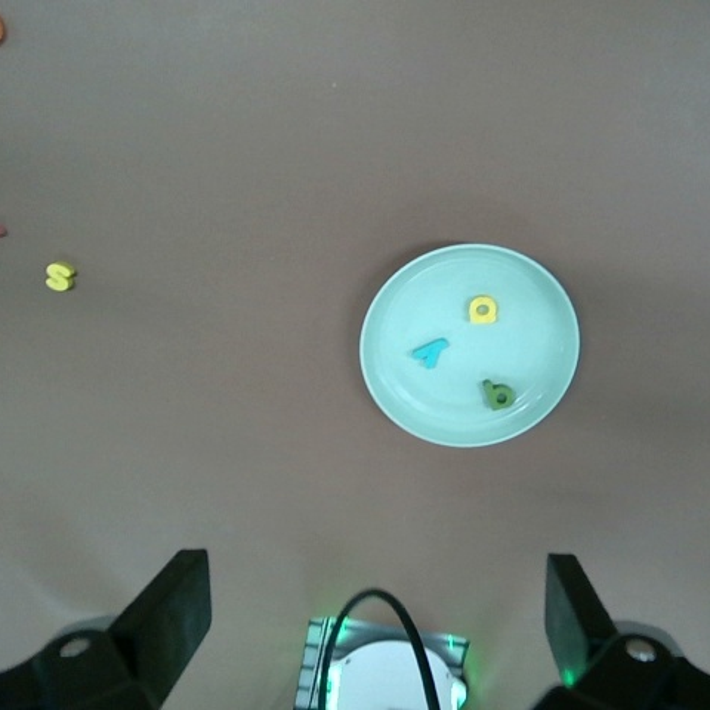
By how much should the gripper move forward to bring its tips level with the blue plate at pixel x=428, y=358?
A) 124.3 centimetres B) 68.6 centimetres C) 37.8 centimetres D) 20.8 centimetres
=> C)
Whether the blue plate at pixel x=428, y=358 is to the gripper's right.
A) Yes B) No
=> A)
